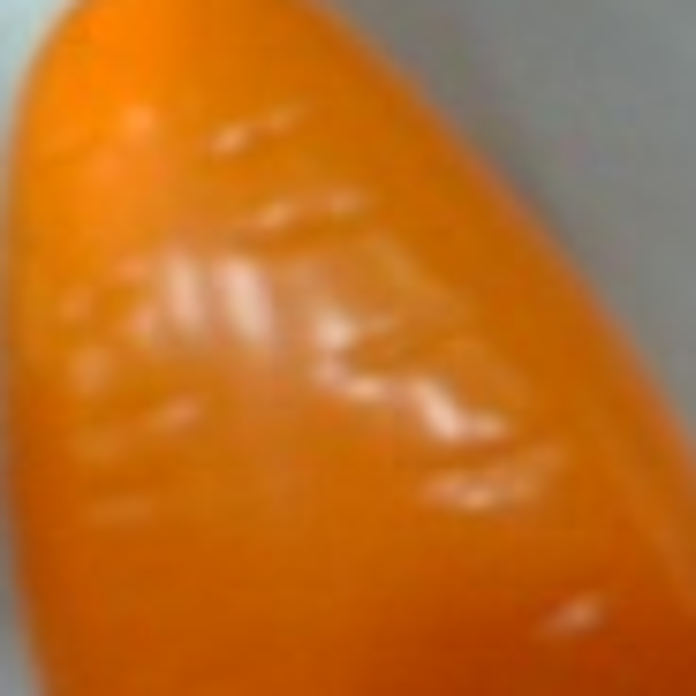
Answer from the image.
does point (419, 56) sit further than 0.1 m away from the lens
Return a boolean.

false

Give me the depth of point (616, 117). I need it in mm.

64

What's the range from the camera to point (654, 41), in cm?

6.2

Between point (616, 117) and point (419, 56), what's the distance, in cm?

1.1

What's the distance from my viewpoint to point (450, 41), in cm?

6.3

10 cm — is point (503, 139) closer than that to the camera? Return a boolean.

true

